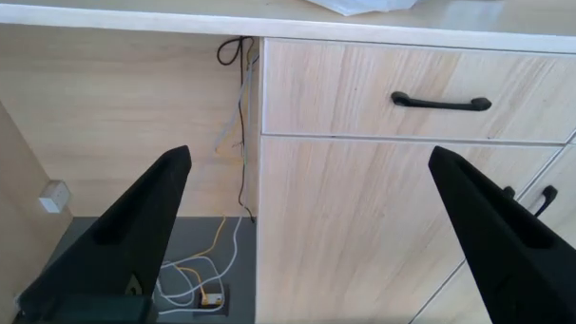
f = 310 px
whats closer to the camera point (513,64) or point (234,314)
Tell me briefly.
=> Looks like point (513,64).
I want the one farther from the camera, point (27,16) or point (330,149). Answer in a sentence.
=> Point (330,149) is the farther one.
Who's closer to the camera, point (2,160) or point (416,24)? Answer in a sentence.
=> Point (416,24) is closer.
